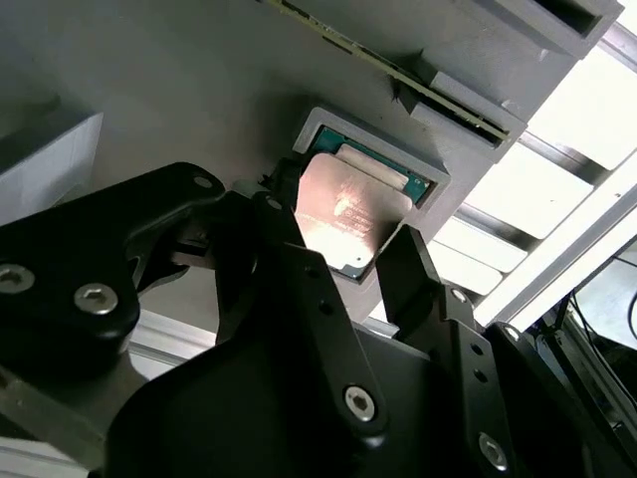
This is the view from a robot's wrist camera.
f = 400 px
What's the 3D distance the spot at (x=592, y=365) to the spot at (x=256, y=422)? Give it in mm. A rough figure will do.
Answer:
Around 1250 millimetres
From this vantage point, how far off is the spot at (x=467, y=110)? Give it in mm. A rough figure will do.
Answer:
Around 119 millimetres
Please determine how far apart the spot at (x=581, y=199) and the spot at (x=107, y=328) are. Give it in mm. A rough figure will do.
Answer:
Around 188 millimetres
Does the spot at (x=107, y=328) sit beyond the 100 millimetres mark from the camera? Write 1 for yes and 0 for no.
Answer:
0
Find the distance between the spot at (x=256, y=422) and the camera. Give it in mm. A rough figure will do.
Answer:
Around 60 millimetres
